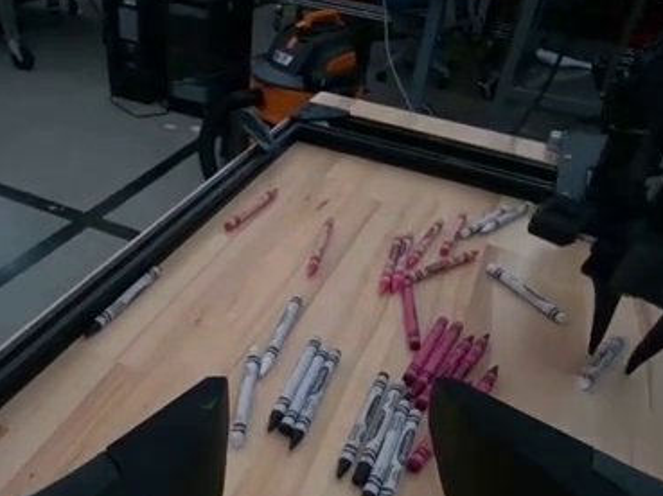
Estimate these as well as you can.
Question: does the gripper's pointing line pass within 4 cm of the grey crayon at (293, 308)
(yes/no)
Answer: No

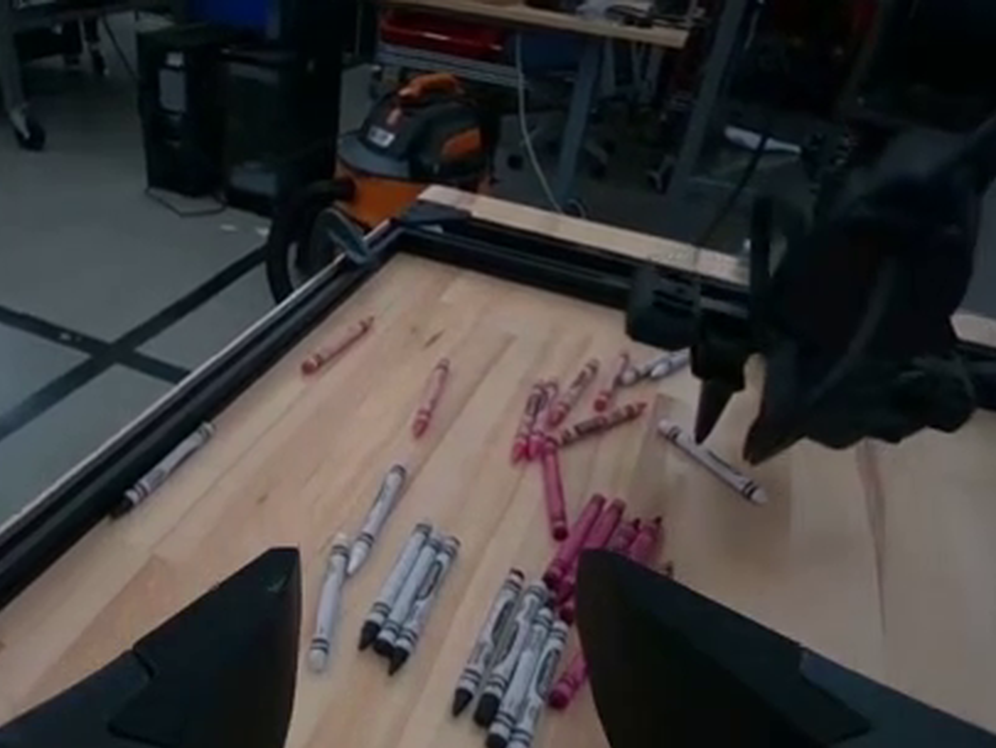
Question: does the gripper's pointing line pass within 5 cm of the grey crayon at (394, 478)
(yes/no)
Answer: No

